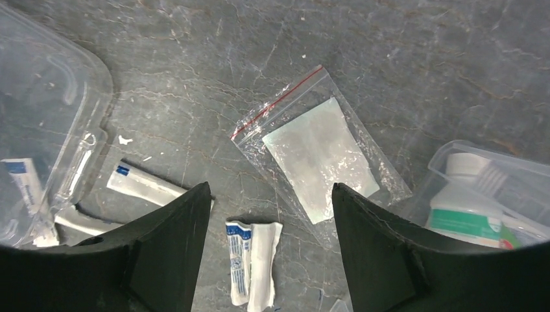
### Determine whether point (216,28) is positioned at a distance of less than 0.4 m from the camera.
yes

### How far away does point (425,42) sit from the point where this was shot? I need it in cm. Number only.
20.9

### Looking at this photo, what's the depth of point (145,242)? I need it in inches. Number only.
2.9

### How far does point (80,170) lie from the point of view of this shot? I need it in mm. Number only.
227

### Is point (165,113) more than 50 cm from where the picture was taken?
no

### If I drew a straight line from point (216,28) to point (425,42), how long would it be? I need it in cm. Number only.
15.6

